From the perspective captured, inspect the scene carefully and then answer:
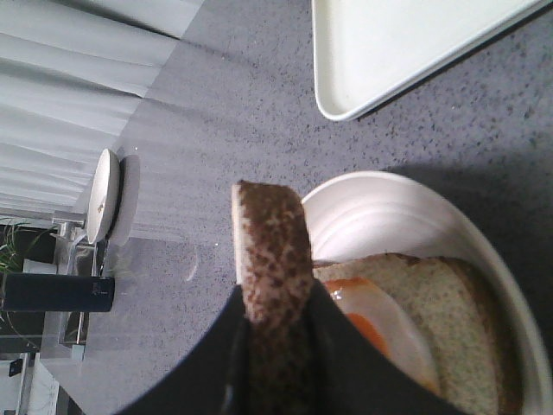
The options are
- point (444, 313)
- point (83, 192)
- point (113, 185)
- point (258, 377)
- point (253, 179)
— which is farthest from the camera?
point (83, 192)

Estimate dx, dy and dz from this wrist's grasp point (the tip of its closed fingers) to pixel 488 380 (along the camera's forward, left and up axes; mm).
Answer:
(37, -74, -33)

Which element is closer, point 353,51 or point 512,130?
point 512,130

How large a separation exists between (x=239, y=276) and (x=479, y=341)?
106 mm

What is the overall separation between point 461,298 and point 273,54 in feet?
0.946

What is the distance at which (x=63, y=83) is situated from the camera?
0.805 m

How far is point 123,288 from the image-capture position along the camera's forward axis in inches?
28.82

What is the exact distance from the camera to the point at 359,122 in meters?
0.267

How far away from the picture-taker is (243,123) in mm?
416

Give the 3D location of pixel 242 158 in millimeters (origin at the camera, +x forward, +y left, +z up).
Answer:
(404, 30, 37)

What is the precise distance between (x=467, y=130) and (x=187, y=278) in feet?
1.161

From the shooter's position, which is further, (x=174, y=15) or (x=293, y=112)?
(x=174, y=15)

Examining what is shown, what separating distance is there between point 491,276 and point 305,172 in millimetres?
163

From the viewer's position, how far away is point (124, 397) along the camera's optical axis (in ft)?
1.989

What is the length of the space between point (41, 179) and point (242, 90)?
109.2 cm

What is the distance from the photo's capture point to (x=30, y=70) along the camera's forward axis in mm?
765

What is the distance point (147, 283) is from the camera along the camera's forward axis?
0.611 metres

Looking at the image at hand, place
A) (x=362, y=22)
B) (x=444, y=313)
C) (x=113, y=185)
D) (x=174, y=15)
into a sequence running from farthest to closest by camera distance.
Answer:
1. (x=113, y=185)
2. (x=174, y=15)
3. (x=362, y=22)
4. (x=444, y=313)

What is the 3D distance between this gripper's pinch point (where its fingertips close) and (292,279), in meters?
0.024

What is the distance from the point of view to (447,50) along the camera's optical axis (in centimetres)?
20.2

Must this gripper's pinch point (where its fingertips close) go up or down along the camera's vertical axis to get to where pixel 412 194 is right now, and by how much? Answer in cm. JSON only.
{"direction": "up", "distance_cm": 3.3}

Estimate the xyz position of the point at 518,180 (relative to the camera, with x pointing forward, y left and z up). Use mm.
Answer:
(175, -100, 7)

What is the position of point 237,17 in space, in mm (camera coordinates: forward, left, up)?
(482, 41, 203)

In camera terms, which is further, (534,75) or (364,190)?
(364,190)

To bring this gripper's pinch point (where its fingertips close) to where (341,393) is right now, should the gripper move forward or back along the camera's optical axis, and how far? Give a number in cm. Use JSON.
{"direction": "back", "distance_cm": 5.2}

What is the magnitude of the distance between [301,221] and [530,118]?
0.128 m

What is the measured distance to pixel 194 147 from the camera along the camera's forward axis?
1.754 ft
